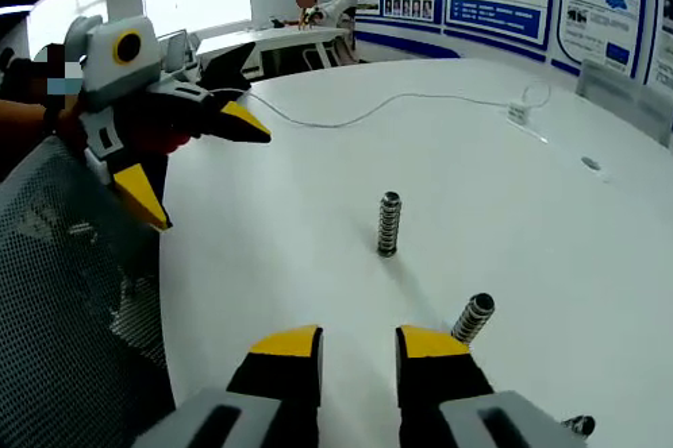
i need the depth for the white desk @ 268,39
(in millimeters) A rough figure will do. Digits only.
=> 1775
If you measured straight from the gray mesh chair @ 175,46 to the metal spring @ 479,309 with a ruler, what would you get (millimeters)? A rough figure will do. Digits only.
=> 3097
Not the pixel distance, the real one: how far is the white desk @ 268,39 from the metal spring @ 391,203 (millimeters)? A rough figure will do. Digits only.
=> 2058
